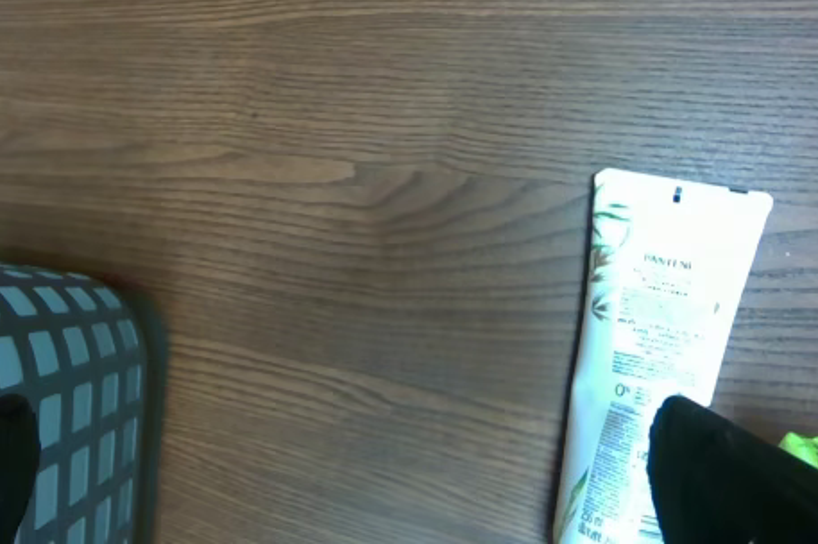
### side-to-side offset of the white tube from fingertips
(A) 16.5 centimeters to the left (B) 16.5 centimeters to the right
(B)

